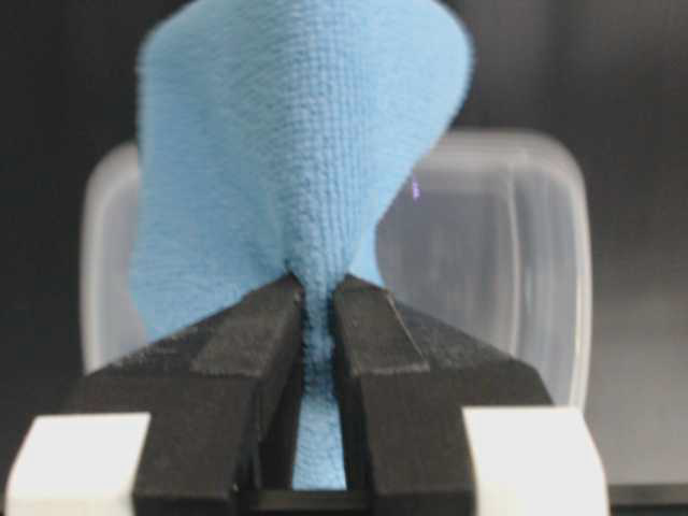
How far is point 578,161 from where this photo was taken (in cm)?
32.1

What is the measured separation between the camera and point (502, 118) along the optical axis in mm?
321

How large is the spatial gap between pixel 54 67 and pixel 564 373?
28.8 centimetres

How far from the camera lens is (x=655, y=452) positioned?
1.129ft

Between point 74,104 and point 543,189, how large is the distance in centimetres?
22.5

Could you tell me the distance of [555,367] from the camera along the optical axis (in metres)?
0.335

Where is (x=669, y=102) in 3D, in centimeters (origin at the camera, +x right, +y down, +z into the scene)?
(15.8, -7.1, 31.8)

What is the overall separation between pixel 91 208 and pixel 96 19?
0.090m

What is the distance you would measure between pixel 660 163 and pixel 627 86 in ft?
0.130

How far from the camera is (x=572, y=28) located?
1.047ft

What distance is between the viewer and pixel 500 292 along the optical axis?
0.331 meters

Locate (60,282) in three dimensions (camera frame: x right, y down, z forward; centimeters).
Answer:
(-12.8, 1.3, 32.2)

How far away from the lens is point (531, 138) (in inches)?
12.63

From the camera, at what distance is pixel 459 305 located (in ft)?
1.091
